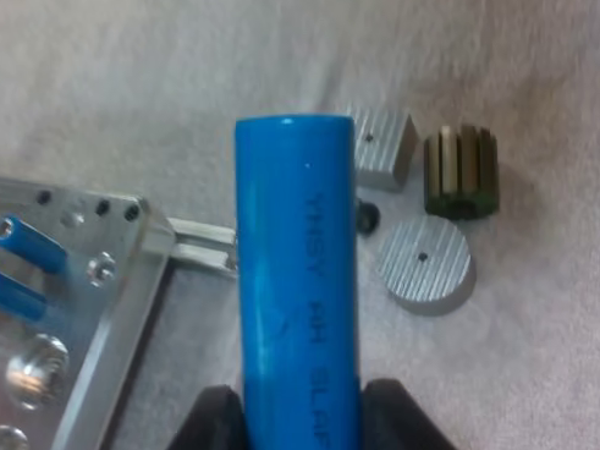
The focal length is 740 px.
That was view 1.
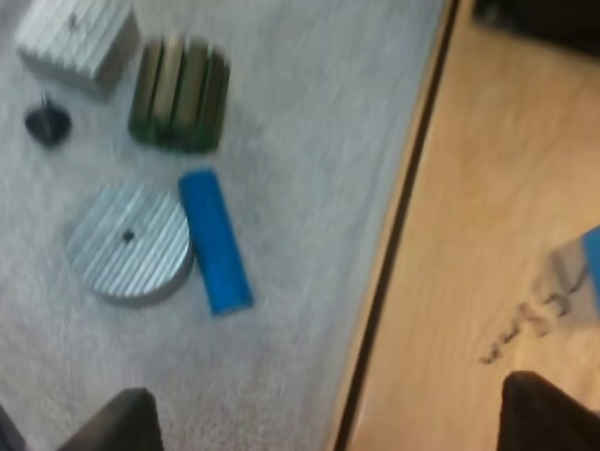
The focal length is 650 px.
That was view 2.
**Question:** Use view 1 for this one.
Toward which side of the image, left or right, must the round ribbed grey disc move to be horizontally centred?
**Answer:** left

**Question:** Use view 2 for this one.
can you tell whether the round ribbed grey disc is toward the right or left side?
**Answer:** left

